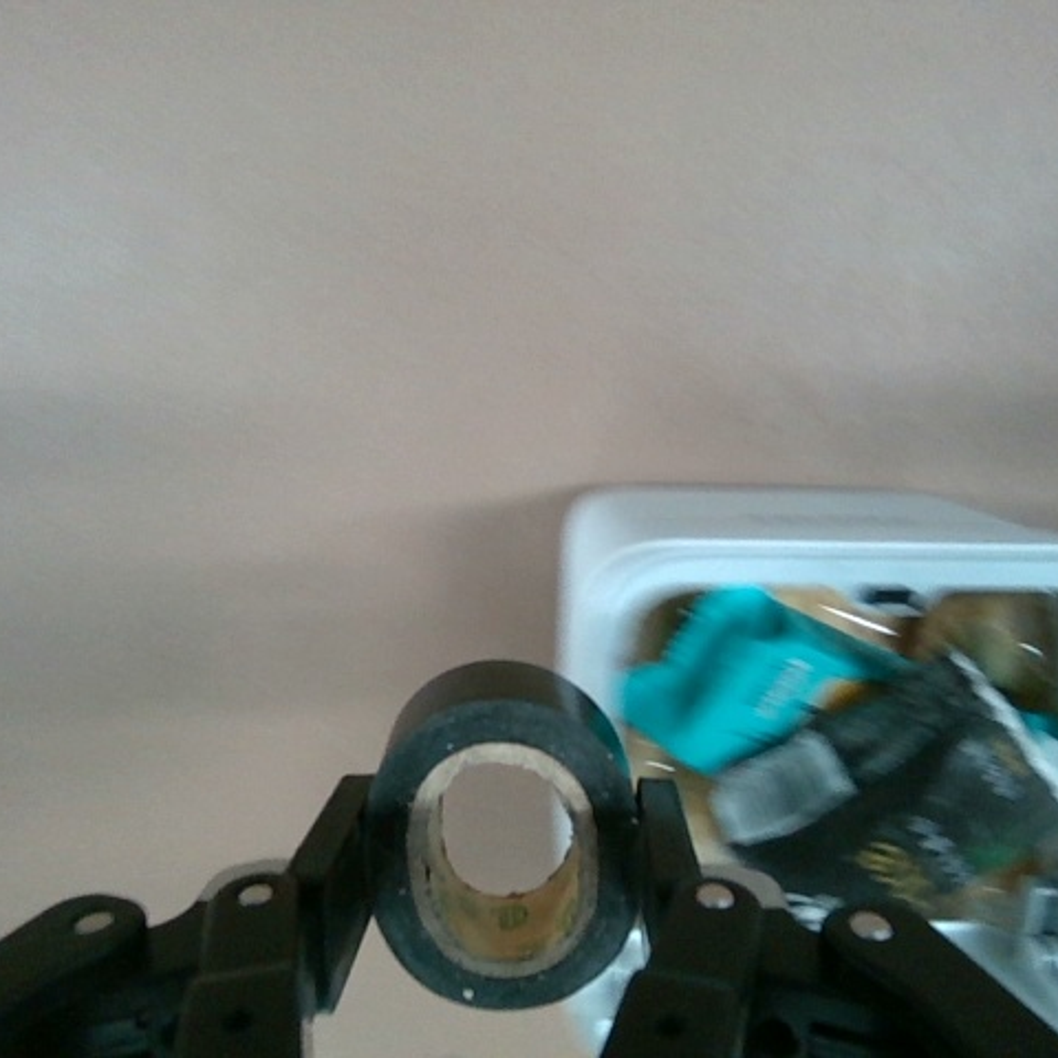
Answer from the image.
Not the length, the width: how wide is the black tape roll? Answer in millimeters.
44 mm
